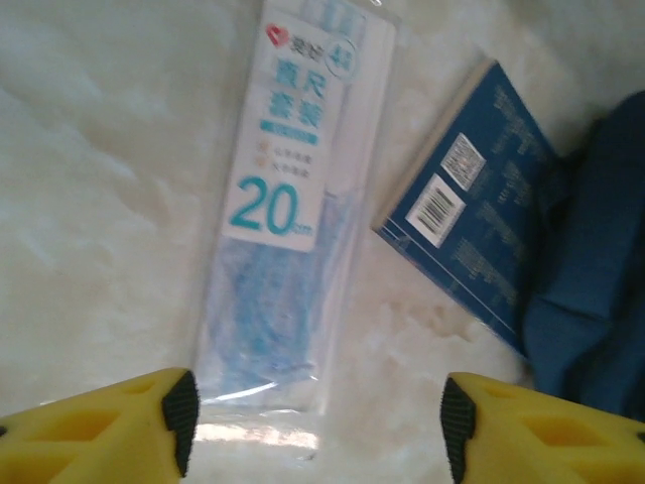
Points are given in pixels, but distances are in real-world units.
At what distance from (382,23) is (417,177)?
0.09 m

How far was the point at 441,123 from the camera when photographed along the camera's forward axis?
0.24 m

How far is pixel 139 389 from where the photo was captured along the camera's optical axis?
0.260 ft

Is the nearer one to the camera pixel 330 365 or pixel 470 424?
pixel 470 424

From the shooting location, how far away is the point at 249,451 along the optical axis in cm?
21.2

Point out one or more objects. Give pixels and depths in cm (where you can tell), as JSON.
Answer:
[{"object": "blue book", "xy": [474, 232], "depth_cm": 25.4}, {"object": "clear ruler packet", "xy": [282, 202]}]

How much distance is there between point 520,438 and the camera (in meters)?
0.06

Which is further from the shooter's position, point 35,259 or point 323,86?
point 323,86

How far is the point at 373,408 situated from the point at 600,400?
13.5cm

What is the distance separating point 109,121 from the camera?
16.5cm

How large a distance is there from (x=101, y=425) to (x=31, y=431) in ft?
0.04

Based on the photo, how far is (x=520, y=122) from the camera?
0.844 feet

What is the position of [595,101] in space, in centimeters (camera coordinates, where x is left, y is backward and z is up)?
(-21.8, -30.6, 11.2)

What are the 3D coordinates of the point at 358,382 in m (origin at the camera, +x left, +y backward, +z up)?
(-0.026, -0.238, -0.083)

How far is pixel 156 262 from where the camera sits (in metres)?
0.18

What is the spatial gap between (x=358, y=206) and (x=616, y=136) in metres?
0.17

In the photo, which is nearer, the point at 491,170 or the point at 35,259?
the point at 35,259

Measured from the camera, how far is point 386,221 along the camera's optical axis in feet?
0.74
